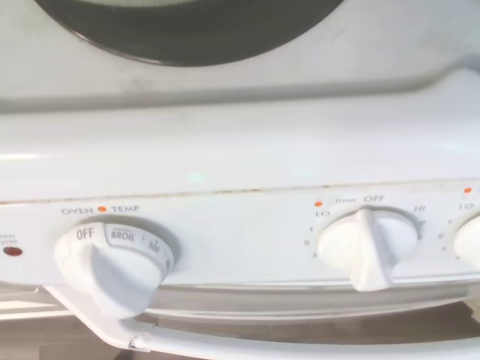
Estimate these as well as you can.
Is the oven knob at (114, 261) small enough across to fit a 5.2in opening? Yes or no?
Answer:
Yes.
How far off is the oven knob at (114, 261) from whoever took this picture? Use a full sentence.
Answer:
The oven knob at (114, 261) sits 11in from the camera.
